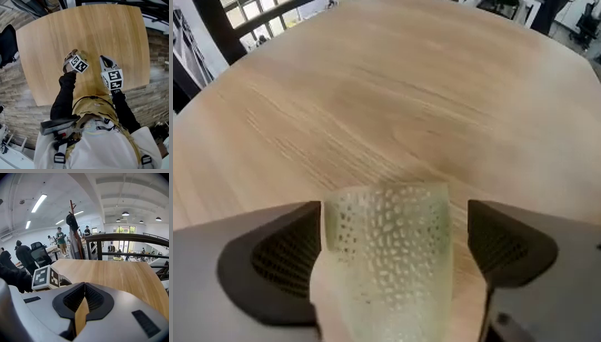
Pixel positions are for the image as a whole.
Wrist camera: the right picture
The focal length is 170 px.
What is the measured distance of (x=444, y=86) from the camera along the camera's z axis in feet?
0.648

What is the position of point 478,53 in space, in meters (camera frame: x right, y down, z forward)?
(0.171, -0.207, 0.231)

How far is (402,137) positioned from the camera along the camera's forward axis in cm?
17.0

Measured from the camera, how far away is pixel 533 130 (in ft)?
0.565

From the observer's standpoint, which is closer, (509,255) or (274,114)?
(509,255)

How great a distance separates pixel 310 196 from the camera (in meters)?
0.148

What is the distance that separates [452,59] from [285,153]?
0.912ft

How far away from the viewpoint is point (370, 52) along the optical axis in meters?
0.224

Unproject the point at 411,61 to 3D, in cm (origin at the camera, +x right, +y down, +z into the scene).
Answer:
(3.7, -16.5, 21.5)

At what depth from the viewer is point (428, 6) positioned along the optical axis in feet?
1.030

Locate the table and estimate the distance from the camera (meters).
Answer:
(407, 88), 0.194 meters

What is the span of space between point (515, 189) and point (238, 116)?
34.4cm

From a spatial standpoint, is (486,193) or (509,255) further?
(486,193)

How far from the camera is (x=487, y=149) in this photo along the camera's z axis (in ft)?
0.539

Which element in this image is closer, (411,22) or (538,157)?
(538,157)

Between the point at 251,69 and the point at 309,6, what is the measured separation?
18.967ft

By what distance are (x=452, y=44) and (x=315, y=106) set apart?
26.9 centimetres

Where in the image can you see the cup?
(387, 288)

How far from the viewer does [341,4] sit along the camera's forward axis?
32.3cm
